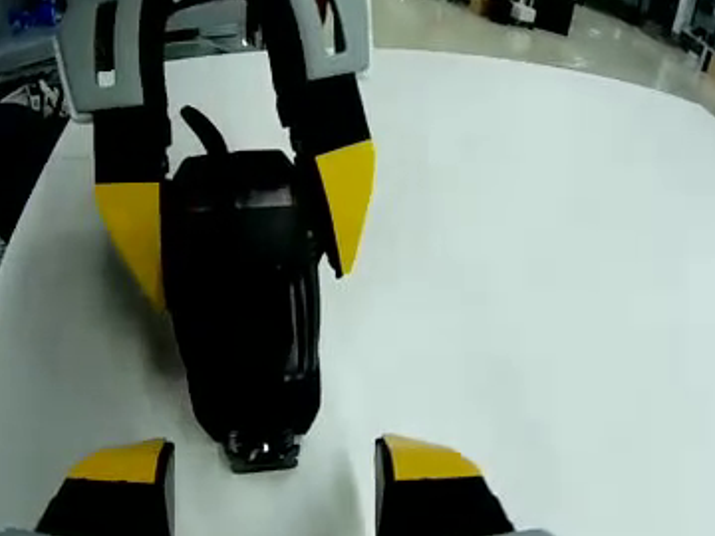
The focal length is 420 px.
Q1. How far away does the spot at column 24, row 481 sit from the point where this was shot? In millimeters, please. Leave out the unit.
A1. 109

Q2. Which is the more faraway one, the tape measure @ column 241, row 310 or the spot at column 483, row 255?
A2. spot at column 483, row 255

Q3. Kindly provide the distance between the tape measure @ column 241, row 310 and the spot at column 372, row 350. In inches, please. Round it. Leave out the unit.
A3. 3

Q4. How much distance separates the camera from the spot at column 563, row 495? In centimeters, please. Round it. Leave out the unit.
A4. 14

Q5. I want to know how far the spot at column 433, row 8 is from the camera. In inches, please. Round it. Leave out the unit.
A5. 137

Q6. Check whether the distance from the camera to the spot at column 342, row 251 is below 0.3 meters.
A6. Yes.

